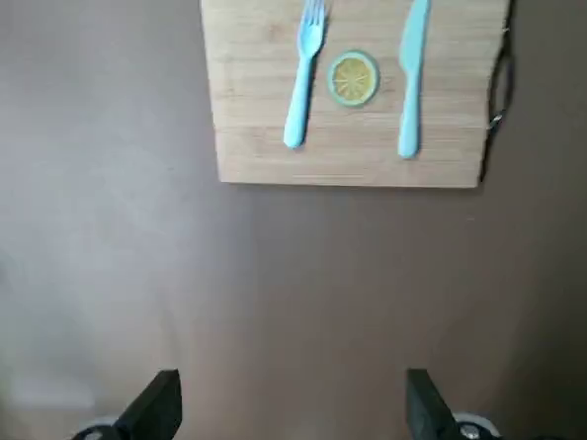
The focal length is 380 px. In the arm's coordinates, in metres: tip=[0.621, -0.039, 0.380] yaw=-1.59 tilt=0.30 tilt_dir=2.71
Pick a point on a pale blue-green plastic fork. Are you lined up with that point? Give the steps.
Pale blue-green plastic fork: pixel (301, 70)
Going straight down, the gripper lands at: (346, 174)
Gap right in the image ≈ -0.053 m
Gap up in the image ≈ 0.123 m
Image right, in the arm's axes = (cos(yaw), sin(yaw)) = (cos(-1.59), sin(-1.59)) = (-0.019, -1.000)
Image up, in the arm's axes = (-sin(yaw), cos(yaw)) = (1.000, -0.019)
Move = gap right × image right + gap up × image up = -0.053 × (-0.019, -1.000) + 0.123 × (1.000, -0.019) = (0.124, 0.051) m
New position = tip + move = (0.621, -0.039) + (0.124, 0.051) = (0.745, 0.012) m
Length of the move = √(0.124² + 0.051²) = 0.134 m
Lined up (within 0.02 m)? 0.134 ≥ 0.02, so no
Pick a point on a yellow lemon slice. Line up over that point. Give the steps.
Yellow lemon slice: pixel (353, 77)
Going straight down, the gripper lands at: (346, 174)
Gap right in the image ≈ 0.007 m
Gap up in the image ≈ 0.115 m
Image right, in the arm's axes = (cos(yaw), sin(yaw)) = (cos(-1.59), sin(-1.59)) = (-0.019, -1.000)
Image up, in the arm's axes = (-sin(yaw), cos(yaw)) = (1.000, -0.019)
Move = gap right × image right + gap up × image up = 0.007 × (-0.019, -1.000) + 0.115 × (1.000, -0.019) = (0.115, -0.009) m
New position = tip + move = (0.621, -0.039) + (0.115, -0.009) = (0.736, -0.048) m
Length of the move = √(0.115² + (-0.009)²) = 0.115 m
Lined up already (within 0.02 m)? 0.115 ≥ 0.02, so no
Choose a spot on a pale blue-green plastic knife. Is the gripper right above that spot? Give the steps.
Pale blue-green plastic knife: pixel (411, 73)
Going straight down, the gripper lands at: (346, 174)
Gap right in the image ≈ 0.073 m
Gap up in the image ≈ 0.119 m
Image right, in the arm's axes = (cos(yaw), sin(yaw)) = (cos(-1.59), sin(-1.59)) = (-0.019, -1.000)
Image up, in the arm's axes = (-sin(yaw), cos(yaw)) = (1.000, -0.019)
Move = gap right × image right + gap up × image up = 0.073 × (-0.019, -1.000) + 0.119 × (1.000, -0.019) = (0.118, -0.075) m
New position = tip + move = (0.621, -0.039) + (0.118, -0.075) = (0.739, -0.114) m
Length of the move = √(0.118² + (-0.075)²) = 0.140 m
Lined up (within 0.02 m)? 0.140 ≥ 0.02, so no
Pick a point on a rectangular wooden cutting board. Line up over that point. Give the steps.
Rectangular wooden cutting board: pixel (257, 149)
Going straight down, the gripper lands at: (346, 174)
Gap right in the image ≈ -0.114 m
Gap up in the image ≈ 0.031 m
Image right, in the arm's axes = (cos(yaw), sin(yaw)) = (cos(-1.59), sin(-1.59)) = (-0.019, -1.000)
Image up, in the arm's axes = (-sin(yaw), cos(yaw)) = (1.000, -0.019)
Move = gap right × image right + gap up × image up = -0.114 × (-0.019, -1.000) + 0.031 × (1.000, -0.019) = (0.033, 0.113) m
New position = tip + move = (0.621, -0.039) + (0.033, 0.113) = (0.654, 0.074) m
Length of the move = √(0.033² + 0.113²) = 0.118 m
Lined up already (within 0.02 m)? 0.118 ≥ 0.02, so no
